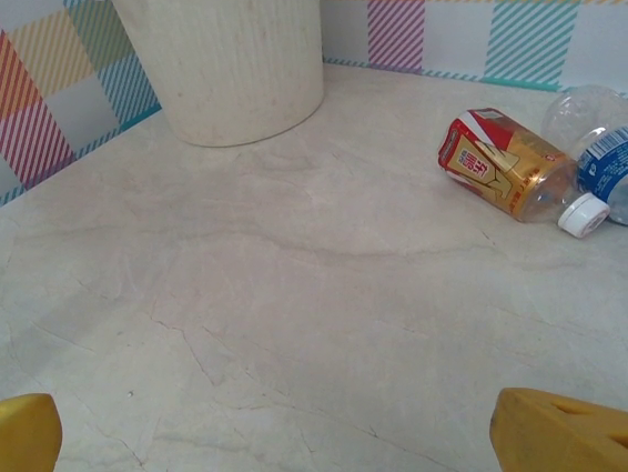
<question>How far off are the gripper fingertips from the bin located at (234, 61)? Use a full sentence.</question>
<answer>From the fingertips, the distance to the bin located at (234, 61) comes to 44.5 cm.</answer>
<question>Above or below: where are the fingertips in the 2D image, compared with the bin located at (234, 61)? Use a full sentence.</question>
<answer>In the 2D image, the fingertips are below the bin located at (234, 61).</answer>
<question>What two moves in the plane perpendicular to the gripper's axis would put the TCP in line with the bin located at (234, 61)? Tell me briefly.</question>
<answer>You'd move 3.9 cm to the left and 4.9 cm up.</answer>
